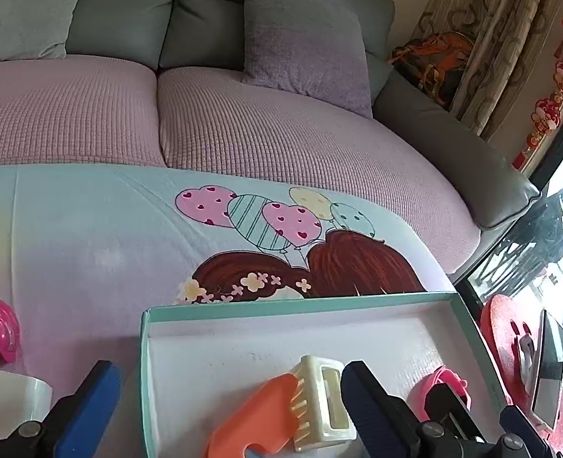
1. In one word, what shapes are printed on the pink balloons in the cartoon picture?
Hearts
2. I want to know how far the cartoon-print bedsheet located at [50, 245] is from the camera. In centimeters, please. Return JSON.
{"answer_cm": 18.4}
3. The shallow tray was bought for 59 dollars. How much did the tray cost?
The tray cost 59 dollars.
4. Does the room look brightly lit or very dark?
Brightly lit
5. Find the depth of the spot located at [255, 425]. In centimeters, please. Return JSON.
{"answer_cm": 13.6}
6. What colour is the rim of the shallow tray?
Green
7. Guess how far the white block located at [3, 404] is from the lens. In centimeters, please. Return JSON.
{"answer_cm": 8.5}
